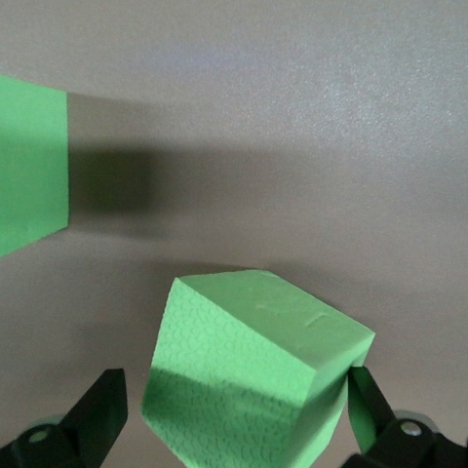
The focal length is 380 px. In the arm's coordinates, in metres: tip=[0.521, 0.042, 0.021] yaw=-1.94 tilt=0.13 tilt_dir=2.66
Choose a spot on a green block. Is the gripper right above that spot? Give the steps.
Green block: at (8, 122)
Going straight down, the gripper lands at: (237, 372)
Gap right in the image ~ -0.075 m
Gap up in the image ~ 0.105 m
Image right, in the arm's axes = (cos(yaw), sin(yaw)) = (cos(-1.94), sin(-1.94)) = (-0.361, -0.933)
Image up, in the arm's axes = (-sin(yaw), cos(yaw)) = (0.933, -0.361)
Move = gap right * image right + gap up * image up = -0.075 * (-0.361, -0.933) + 0.105 * (0.933, -0.361) = (0.125, 0.032) m
New position = tip + move = (0.521, 0.042) + (0.125, 0.032) = (0.646, 0.074) m
Distance to move = sqrt(0.125**2 + 0.032**2) = 0.129 m
Lined up (within 0.02 m)? 0.129 >= 0.02, so no
